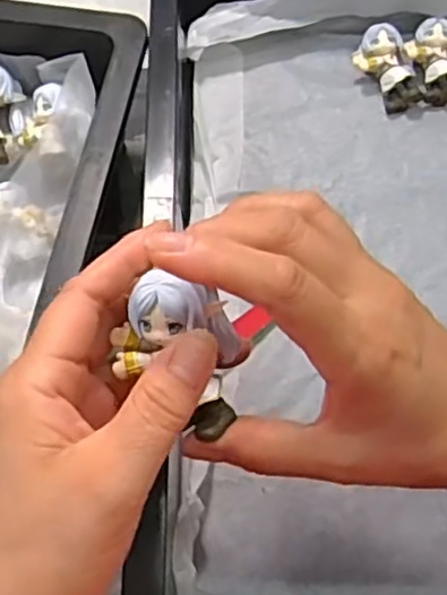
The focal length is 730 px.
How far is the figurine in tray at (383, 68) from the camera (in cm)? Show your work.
Edges: (368, 27), (414, 107)
True size: about 6.3 cm
Size in pixels = sqrt((414 - 368)^2 + (107 - 27)^2) = 92 px
Depth = focal length * true size / size in pixels = 730 * 6.3 / 92 = 50.0 cm
